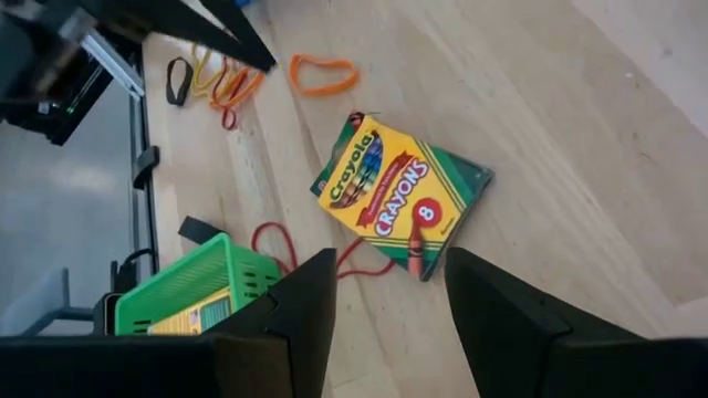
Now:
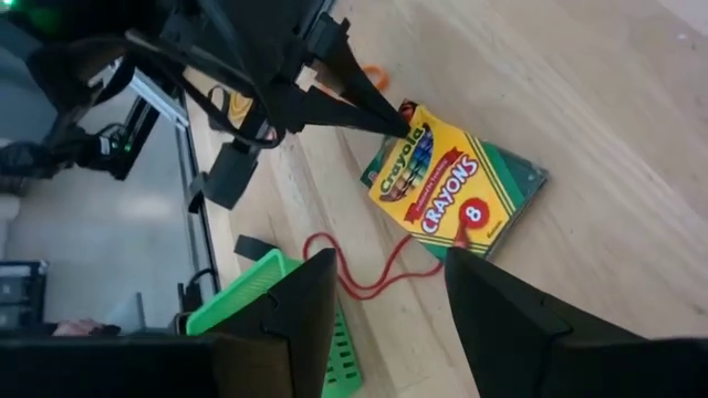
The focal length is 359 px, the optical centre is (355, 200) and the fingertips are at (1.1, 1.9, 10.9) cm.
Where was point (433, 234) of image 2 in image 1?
[387, 236]
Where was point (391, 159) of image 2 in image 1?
[340, 166]
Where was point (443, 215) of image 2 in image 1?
[397, 217]
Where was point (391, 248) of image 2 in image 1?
[343, 248]
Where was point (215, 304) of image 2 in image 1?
[150, 286]
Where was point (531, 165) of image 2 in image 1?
[478, 165]
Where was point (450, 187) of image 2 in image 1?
[402, 189]
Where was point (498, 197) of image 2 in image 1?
[449, 195]
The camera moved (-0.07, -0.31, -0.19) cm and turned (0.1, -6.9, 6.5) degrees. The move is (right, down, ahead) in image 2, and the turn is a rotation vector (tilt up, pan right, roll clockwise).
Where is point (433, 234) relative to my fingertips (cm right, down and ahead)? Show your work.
Same point in image 1: (387, 236)
Lens distortion: small
With the camera's turn undone = (387, 236) rotated by (-0.1, 6.9, -6.5) degrees = (435, 231)
Disparity in y = 231 - 234 = -3 px, too small to triangulate
Depth ≈ 21.4 cm
Right of the camera = (x - centre x) · depth / focal length = (433 - 355) · 21.4 / 359 = 4.6 cm
Down from the camera = (y - centre y) · depth / focal length = (234 - 200) · 21.4 / 359 = 2.0 cm
From the fingertips = (right, down, depth) - fingertips = (4.6, 2.0, 21.4) - (1.1, 1.9, 10.9) = (3.5, 0.1, 10.5) cm
Between the fingers? no
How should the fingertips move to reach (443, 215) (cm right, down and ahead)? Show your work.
Same point in image 1: (397, 217)
Lens distortion: small
With the camera's turn undone = (397, 217) rotated by (-0.1, 6.9, -6.5) degrees = (443, 211)
Disparity in y = 211 - 215 = -4 px, too small to triangulate
Depth ≈ 21.1 cm
Right of the camera = (x - centre x) · depth / focal length = (443 - 355) · 21.1 / 359 = 5.2 cm
Down from the camera = (y - centre y) · depth / focal length = (215 - 200) · 21.1 / 359 = 0.9 cm
From the fingertips = (right, down, depth) - fingertips = (5.2, 0.9, 21.1) - (1.1, 1.9, 10.9) = (4.1, -1.0, 10.2) cm
Between the fingers? no
